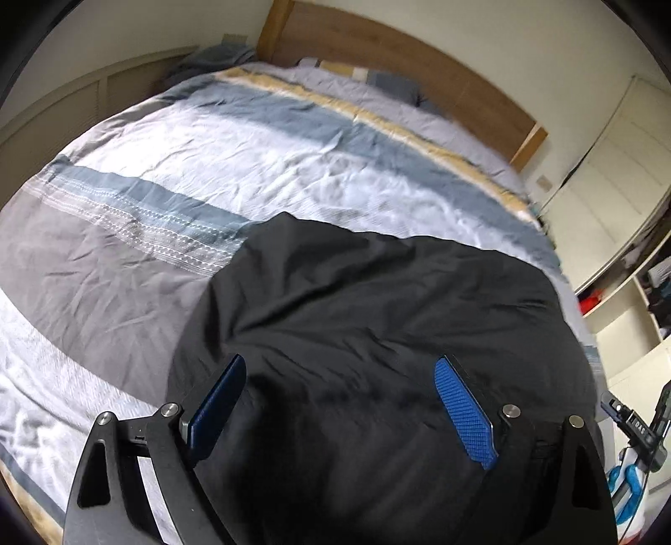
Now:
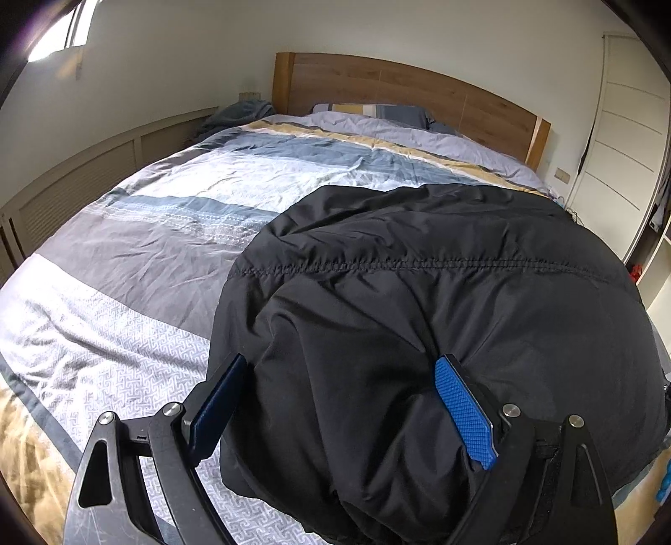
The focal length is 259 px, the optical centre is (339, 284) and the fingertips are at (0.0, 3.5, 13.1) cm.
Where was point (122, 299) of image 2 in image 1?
[58, 344]
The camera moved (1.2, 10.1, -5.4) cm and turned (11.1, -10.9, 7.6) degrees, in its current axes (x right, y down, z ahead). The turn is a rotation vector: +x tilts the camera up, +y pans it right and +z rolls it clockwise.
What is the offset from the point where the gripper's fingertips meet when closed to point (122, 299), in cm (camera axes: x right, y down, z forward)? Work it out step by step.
In image 1: (58, 344)
Lens distortion: too large to triangulate
Estimated depth ~ 21.3 cm
Right of the camera ~ -24.4 cm
Down from the camera ~ 1.7 cm
From the fingertips = (right, down, depth) - fingertips = (-24.4, 1.7, 21.3) - (0.0, 3.5, 13.1) = (-24.4, -1.8, 8.2) cm
Between the fingers? no
